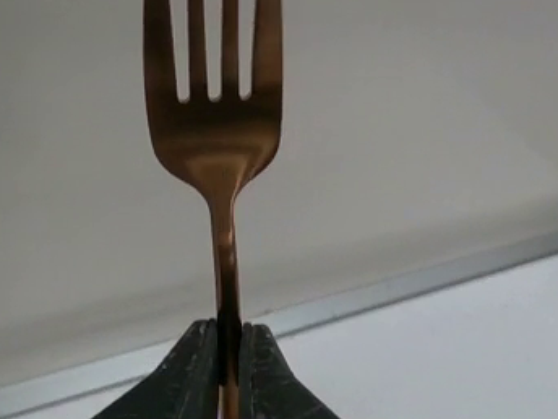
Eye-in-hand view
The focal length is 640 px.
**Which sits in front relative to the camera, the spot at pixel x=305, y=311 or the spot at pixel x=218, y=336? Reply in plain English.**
The spot at pixel x=218, y=336 is closer to the camera.

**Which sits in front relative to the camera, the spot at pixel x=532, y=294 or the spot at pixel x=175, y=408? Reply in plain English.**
The spot at pixel x=175, y=408 is closer to the camera.

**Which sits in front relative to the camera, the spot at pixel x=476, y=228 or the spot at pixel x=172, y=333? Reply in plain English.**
The spot at pixel x=172, y=333 is closer to the camera.

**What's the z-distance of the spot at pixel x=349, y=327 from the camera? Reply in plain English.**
48.9 cm from the camera.

